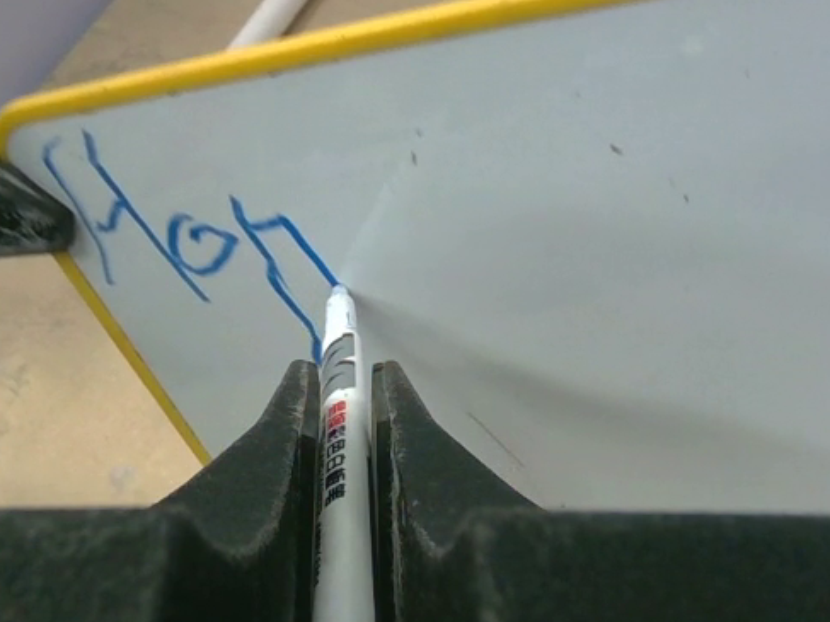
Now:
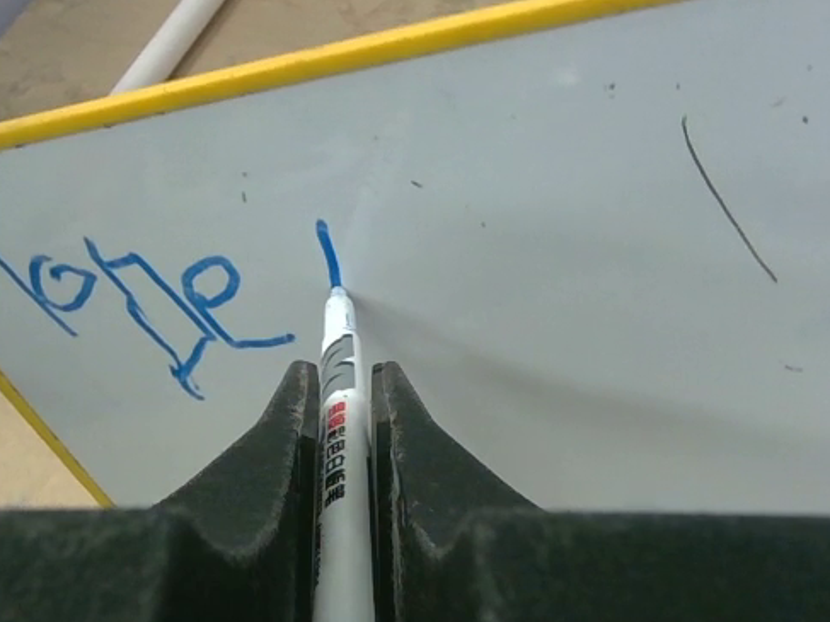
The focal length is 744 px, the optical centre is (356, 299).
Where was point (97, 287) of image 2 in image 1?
[238, 250]
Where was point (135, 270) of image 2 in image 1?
[281, 233]
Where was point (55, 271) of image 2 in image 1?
[195, 232]
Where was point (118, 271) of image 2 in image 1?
[262, 234]
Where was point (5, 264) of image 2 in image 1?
[144, 223]
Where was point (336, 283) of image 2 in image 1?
moved
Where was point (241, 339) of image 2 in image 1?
hidden
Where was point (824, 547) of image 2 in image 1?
on the gripper
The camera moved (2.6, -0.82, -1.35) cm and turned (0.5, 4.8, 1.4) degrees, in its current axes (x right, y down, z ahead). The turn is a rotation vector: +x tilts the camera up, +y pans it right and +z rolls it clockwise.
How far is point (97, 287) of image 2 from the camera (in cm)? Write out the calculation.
In image 1: (238, 250)
Lens distortion: small
With the camera's turn undone = (238, 250) rotated by (-0.5, -4.8, -1.4) degrees = (172, 259)
Shift in x = 172 - 97 = 75 px
Pixels from centre = 172 - 356 = -184 px
Depth = (focal length * move right - pixels from centre * move ahead) / shift = (744 * 2.6 - (-184) * (-1.35)) / 75 = (1934.4 - 248.4) / 75 = 1686 / 75 = 22.5 cm
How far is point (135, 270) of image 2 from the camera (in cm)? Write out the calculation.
In image 1: (281, 233)
Lens distortion: small
With the camera's turn undone = (281, 233) rotated by (-0.5, -4.8, -1.4) degrees = (216, 241)
Shift in x = 216 - 135 = 81 px
Pixels from centre = 216 - 356 = -140 px
Depth = (focal length * move right - pixels from centre * move ahead) / shift = (744 * 2.6 - (-140) * (-1.35)) / 81 = (1934.4 - 189) / 81 = 1745.4 / 81 = 21.5 cm
